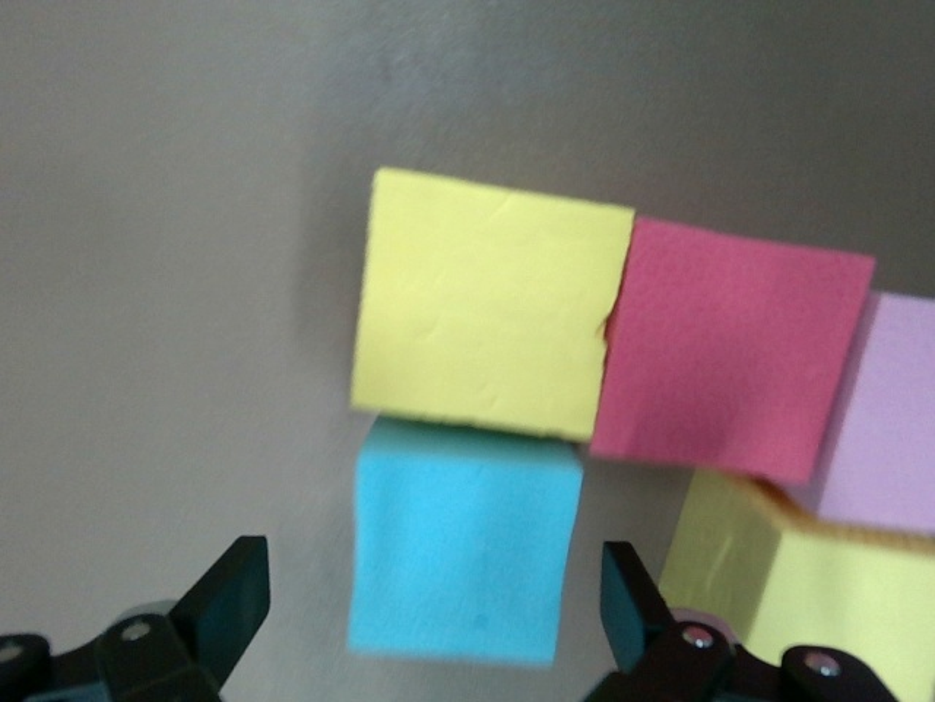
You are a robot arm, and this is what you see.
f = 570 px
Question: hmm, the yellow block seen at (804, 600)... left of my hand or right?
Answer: right

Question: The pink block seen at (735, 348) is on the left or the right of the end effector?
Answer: right

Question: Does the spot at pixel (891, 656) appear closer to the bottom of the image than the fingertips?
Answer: yes

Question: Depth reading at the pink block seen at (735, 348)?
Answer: 14.0 cm

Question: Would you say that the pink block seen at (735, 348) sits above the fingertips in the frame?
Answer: yes

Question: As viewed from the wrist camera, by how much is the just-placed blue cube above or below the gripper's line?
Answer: 1.4 cm up

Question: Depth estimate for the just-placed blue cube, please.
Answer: 14.8 cm

